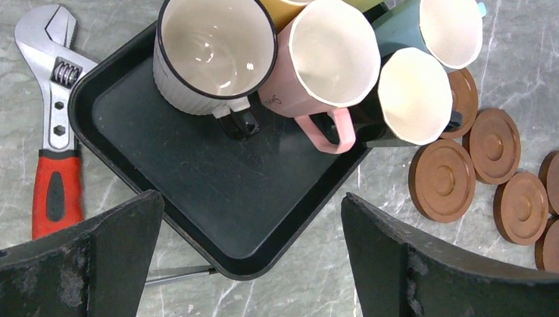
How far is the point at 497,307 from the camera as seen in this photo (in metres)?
0.053

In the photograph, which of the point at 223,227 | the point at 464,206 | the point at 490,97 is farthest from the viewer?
the point at 490,97

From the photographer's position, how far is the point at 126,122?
0.956 feet

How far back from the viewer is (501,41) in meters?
0.509

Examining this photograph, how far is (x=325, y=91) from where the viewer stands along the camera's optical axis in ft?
0.887

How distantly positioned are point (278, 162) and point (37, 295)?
0.292 m

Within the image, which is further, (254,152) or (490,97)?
(490,97)

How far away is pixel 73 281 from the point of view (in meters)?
0.078

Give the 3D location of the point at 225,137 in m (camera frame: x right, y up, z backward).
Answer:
(-0.055, 0.021, -0.329)

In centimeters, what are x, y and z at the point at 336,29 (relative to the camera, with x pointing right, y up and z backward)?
(4.5, 10.3, -26.4)

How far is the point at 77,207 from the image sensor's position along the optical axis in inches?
10.45

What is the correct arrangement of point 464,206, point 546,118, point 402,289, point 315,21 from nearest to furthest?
point 402,289, point 315,21, point 464,206, point 546,118

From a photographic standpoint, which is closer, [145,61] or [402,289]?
[402,289]

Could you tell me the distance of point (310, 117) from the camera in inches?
12.70

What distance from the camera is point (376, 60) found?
266mm

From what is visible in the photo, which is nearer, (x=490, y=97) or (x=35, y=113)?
(x=35, y=113)

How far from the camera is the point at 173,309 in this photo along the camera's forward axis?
0.305 meters

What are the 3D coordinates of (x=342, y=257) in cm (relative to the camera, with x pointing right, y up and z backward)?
(7.3, -11.5, -38.3)

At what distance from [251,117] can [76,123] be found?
0.143m

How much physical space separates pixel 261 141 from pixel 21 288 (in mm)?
289

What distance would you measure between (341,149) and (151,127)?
0.174 meters

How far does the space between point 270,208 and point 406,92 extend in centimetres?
17.3

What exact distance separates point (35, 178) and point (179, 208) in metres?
0.123
